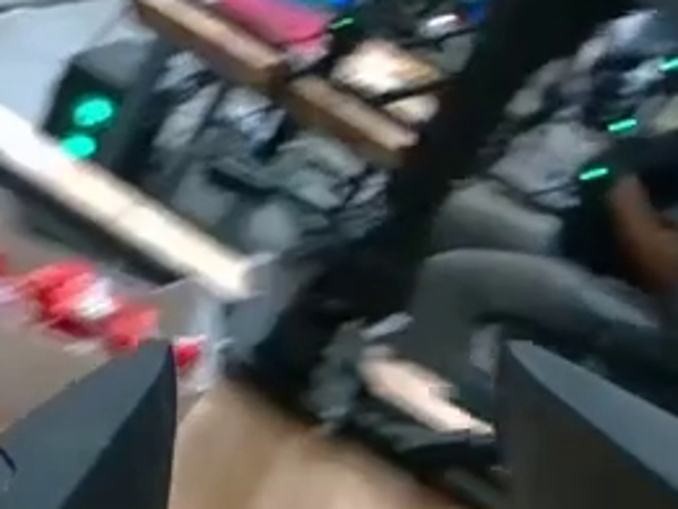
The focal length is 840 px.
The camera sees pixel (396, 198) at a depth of 0.641 metres.
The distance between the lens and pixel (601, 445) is 0.082 metres.
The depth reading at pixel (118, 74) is 2.172 metres.
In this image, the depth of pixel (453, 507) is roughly 0.721 metres.
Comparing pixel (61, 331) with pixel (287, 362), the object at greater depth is pixel (287, 362).
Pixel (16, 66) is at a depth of 3.187 metres.
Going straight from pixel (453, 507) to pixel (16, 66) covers 2.971 metres.
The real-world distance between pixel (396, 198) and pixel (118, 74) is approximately 1.710 metres.
